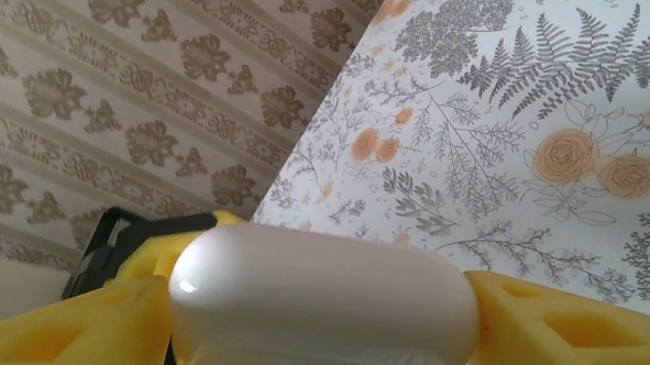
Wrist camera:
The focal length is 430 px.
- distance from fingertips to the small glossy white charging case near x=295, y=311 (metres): 0.021
